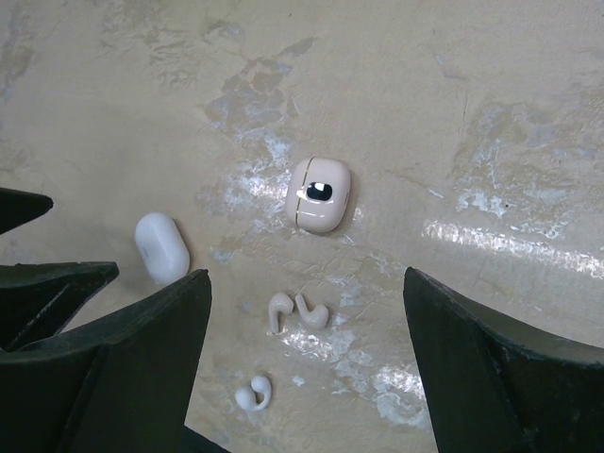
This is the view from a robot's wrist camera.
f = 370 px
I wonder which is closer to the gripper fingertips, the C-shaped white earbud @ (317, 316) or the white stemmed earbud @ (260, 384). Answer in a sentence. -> Pretty sure it's the C-shaped white earbud.
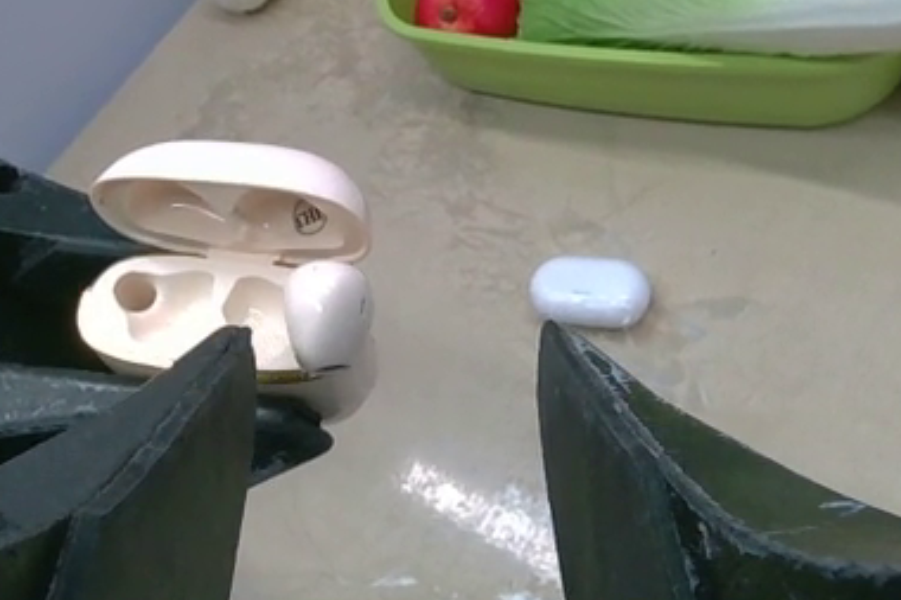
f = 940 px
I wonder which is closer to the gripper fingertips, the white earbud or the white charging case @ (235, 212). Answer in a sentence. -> Pretty sure it's the white earbud.
